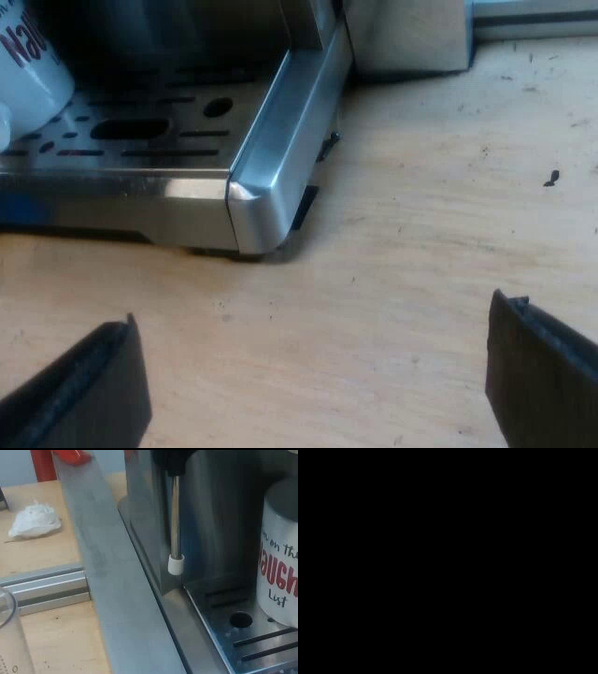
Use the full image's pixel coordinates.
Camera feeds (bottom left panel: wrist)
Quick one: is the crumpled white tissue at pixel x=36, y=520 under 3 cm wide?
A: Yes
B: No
B
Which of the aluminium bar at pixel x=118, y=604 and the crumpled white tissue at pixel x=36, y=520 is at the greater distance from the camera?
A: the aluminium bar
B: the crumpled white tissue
B
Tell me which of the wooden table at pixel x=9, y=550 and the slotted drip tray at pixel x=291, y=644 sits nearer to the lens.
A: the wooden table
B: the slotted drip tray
B
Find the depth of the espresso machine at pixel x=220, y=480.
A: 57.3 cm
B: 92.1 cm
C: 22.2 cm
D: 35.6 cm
D
